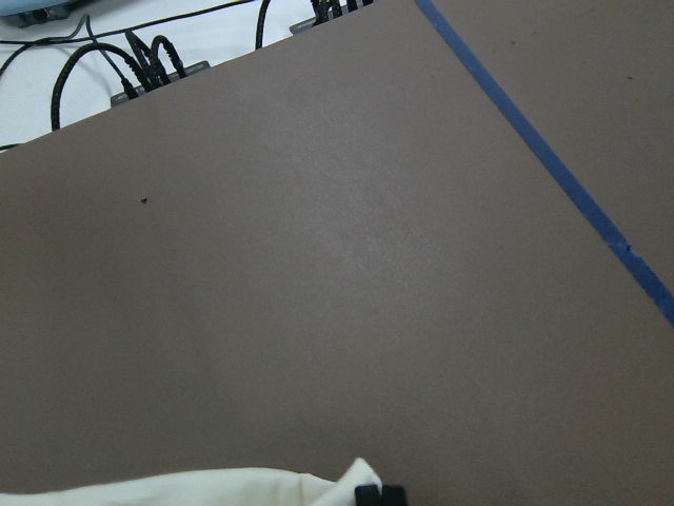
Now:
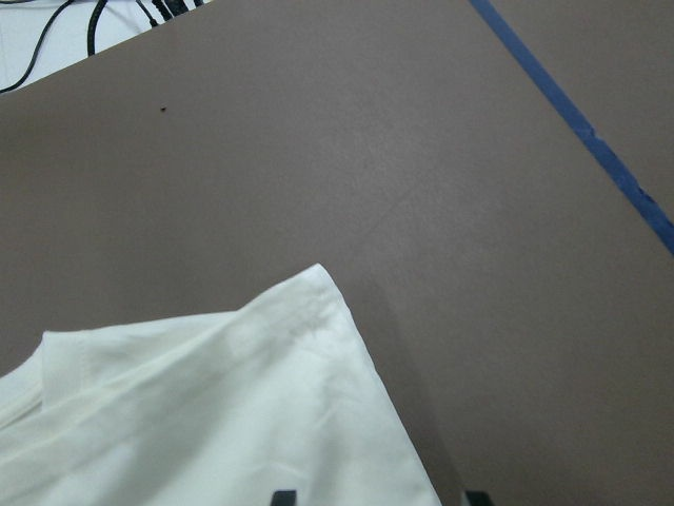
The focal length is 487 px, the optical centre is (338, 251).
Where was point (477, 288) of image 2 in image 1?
[520, 435]
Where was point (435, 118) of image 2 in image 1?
[457, 225]
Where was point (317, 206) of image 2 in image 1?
[330, 328]
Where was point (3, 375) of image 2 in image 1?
out of view
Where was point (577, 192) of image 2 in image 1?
[619, 318]
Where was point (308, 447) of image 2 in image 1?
out of view
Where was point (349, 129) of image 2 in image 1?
[361, 234]
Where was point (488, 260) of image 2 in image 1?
[529, 401]
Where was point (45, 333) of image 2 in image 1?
[1, 491]
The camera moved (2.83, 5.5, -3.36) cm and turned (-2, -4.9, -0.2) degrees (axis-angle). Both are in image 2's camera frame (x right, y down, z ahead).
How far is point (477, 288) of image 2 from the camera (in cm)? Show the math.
In image 1: (520, 435)
Lens distortion: small
Without the rotation = (520, 435) rotated by (2, 4.9, 0.2) degrees = (566, 423)
Disparity in y = 423 - 288 = 135 px
Pixels from centre = 423 - 251 = 172 px
Depth = (focal length * move down - pixels from centre * move ahead) / disparity = (487 * 5.5 - 172 * (-3.36)) / 135 = (2678.5 - (-577.92)) / 135 = 3256.42 / 135 = 24.1 cm
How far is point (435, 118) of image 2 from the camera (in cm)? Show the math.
In image 1: (457, 225)
Lens distortion: small
Without the rotation = (457, 225) rotated by (2, 4.9, 0.2) degrees = (503, 208)
Disparity in y = 208 - 118 = 90 px
Pixels from centre = 208 - 251 = -43 px
Depth = (focal length * move down - pixels from centre * move ahead) / disparity = (487 * 5.5 - (-43) * (-3.36)) / 90 = (2678.5 - 144.48) / 90 = 2534.02 / 90 = 28.2 cm
